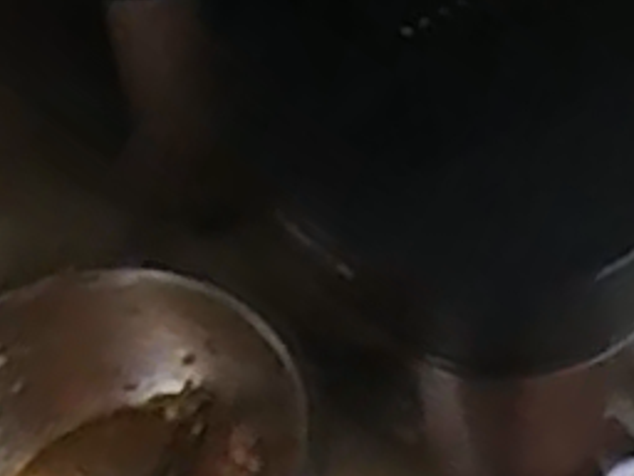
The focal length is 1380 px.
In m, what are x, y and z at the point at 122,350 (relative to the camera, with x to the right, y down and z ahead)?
(-0.099, 0.058, 0.739)

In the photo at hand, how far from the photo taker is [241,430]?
72.4cm

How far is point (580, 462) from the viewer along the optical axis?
0.649 metres

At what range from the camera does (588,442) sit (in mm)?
650

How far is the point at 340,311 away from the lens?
62.5 cm

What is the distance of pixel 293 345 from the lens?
25.27 inches

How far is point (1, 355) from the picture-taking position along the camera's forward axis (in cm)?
71.7

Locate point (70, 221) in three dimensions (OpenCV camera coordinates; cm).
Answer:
(-14.1, -0.9, 83.0)

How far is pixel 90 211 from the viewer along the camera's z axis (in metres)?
0.817

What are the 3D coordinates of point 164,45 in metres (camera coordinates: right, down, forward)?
(-0.074, -0.095, 0.696)

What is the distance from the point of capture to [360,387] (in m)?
0.633

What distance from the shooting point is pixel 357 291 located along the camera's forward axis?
0.620 m
